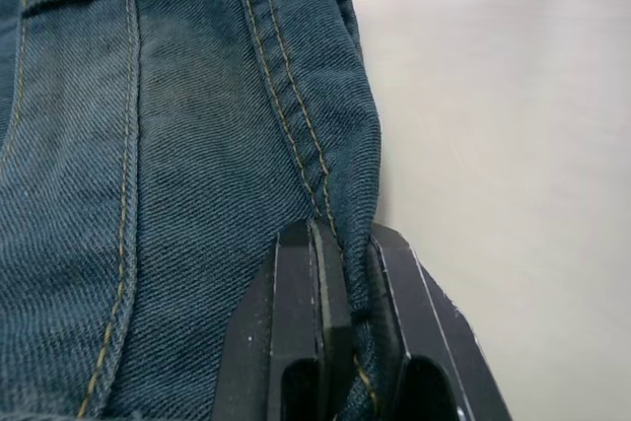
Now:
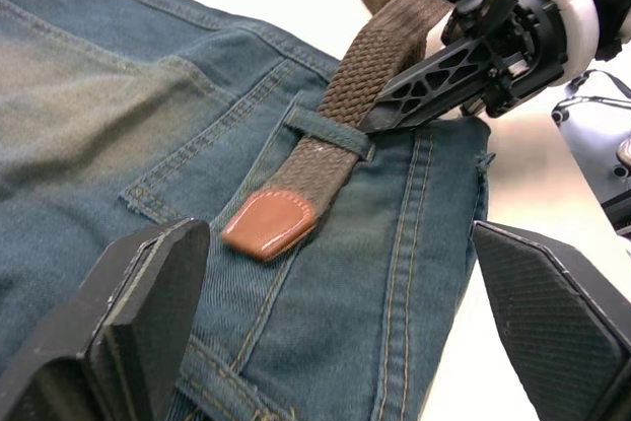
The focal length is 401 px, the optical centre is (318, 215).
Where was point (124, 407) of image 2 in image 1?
on the gripper
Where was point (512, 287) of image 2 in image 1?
on the gripper
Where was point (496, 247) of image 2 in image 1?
on the gripper
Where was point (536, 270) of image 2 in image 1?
on the gripper
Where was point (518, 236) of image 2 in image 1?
on the gripper
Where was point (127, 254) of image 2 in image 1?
on the gripper
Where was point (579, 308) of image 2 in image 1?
on the gripper
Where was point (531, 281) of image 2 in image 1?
on the gripper
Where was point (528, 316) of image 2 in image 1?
on the gripper
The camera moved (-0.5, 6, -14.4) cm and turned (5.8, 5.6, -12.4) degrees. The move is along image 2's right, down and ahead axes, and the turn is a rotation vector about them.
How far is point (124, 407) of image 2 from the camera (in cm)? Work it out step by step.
Match in image 1: it moves with the camera, so can't triangulate
Depth ≈ 6.3 cm
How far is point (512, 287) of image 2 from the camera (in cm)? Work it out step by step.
Match in image 1: it moves with the camera, so can't triangulate
Depth ≈ 8.4 cm
